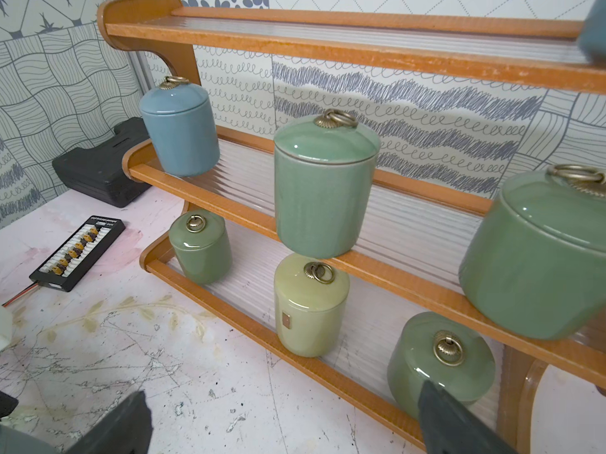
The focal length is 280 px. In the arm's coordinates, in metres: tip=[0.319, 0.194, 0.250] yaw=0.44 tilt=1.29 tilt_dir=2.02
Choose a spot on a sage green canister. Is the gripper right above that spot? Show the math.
Sage green canister: at (199, 236)
Spot straight below the gripper: below the image
Offset right in the image: about -0.112 m
Offset up in the image: about 0.230 m
Image right, in the arm's axes = (cos(yaw), sin(yaw)) = (cos(0.44), sin(0.44)) = (0.905, 0.426)
Image up, in the arm's axes = (-sin(yaw), cos(yaw)) = (-0.426, 0.905)
Move = offset right * image right + offset up * image up = -0.112 * (0.905, 0.426) + 0.230 * (-0.426, 0.905) = (-0.199, 0.160) m
Goal = tip + move = (0.319, 0.194) + (-0.199, 0.160) = (0.120, 0.354) m
Length of the move = sqrt((-0.199)^2 + 0.160^2) = 0.255 m
Lined up (within 0.02 m)? 0.255 >= 0.02, so no
